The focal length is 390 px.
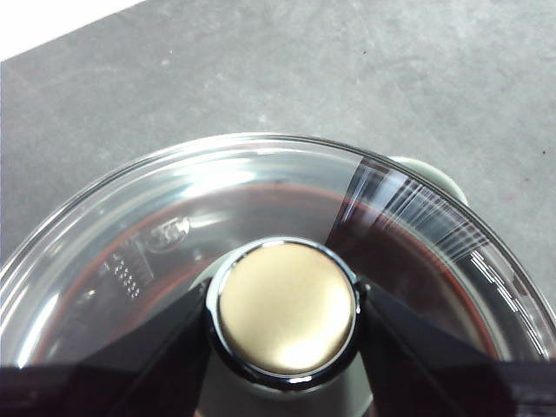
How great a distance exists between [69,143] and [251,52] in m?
0.25

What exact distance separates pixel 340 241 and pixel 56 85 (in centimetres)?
41.4

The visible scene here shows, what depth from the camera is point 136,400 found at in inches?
3.12

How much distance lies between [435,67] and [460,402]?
20.43 inches

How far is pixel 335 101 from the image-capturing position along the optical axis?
0.47m

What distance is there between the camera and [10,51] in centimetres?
47.5

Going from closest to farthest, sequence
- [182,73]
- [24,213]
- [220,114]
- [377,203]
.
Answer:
1. [377,203]
2. [24,213]
3. [220,114]
4. [182,73]

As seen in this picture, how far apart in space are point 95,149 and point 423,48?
43.2 centimetres

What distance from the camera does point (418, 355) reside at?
0.09 metres

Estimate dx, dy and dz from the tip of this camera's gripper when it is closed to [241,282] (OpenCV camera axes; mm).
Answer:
(-12, -6, -21)

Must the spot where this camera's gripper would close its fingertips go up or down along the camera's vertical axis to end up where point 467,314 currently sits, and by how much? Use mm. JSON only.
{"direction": "down", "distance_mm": 20}

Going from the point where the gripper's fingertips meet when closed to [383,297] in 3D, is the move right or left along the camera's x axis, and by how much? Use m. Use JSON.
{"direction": "right", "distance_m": 0.028}

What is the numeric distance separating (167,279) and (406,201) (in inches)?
4.83

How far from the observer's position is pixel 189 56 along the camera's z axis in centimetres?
49.5

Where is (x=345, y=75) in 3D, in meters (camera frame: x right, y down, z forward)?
(0.076, -0.168, 0.495)

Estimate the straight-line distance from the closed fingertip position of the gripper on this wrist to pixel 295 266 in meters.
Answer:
0.02

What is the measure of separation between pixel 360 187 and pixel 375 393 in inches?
4.19

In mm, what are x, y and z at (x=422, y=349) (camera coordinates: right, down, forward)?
(30, 30, 85)

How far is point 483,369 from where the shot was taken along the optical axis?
6.5cm

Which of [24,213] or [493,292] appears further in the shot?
[24,213]

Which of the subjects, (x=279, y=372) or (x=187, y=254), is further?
(x=187, y=254)

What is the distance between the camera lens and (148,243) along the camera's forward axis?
191mm

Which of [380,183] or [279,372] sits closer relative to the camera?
[279,372]

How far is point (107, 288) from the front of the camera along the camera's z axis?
0.18 m

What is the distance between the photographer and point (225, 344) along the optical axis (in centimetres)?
10.4

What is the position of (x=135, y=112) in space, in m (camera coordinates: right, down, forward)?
(-0.163, -0.105, 0.433)

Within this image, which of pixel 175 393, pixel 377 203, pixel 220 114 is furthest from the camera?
pixel 220 114
